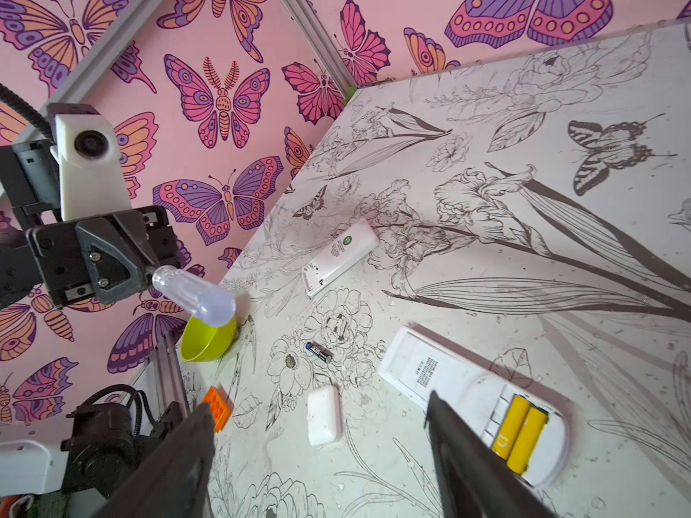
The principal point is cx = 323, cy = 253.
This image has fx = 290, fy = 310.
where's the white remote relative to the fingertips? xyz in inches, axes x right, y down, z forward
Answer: (4.5, 2.1, 6.2)
